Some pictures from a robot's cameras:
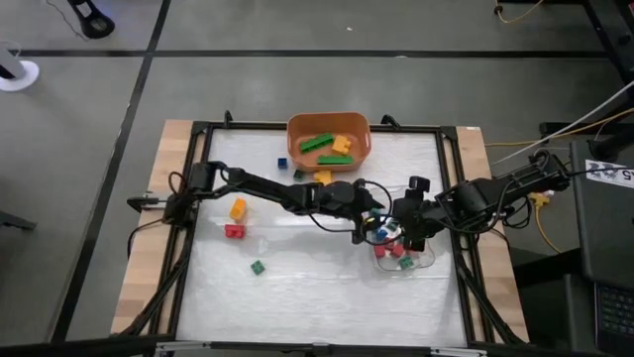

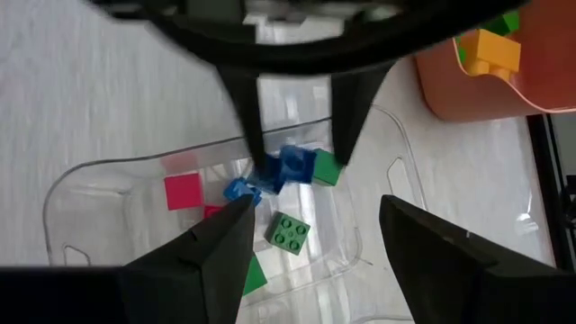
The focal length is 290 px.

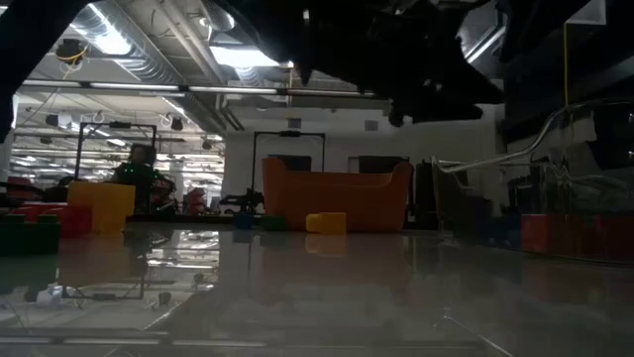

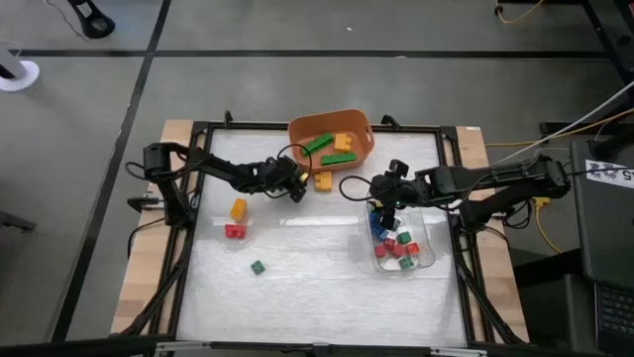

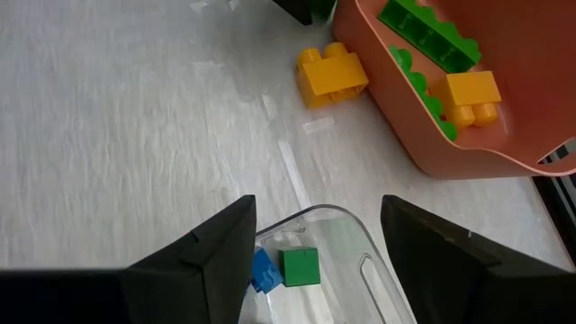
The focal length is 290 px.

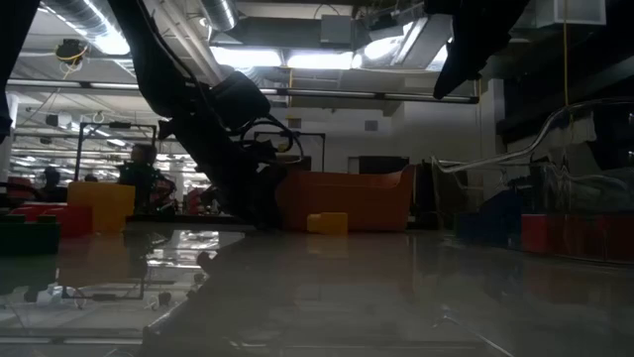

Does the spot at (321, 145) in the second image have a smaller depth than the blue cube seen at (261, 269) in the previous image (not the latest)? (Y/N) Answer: N
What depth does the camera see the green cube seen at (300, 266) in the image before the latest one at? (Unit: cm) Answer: 25.4 cm
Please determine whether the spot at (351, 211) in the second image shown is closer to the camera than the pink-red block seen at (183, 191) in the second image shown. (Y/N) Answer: N
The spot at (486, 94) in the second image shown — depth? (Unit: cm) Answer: 28.6 cm
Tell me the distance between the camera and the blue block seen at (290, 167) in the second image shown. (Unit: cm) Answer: 29.2 cm
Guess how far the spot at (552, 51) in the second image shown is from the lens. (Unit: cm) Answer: 36.3 cm
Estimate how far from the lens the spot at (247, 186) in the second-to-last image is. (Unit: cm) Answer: 29.3 cm
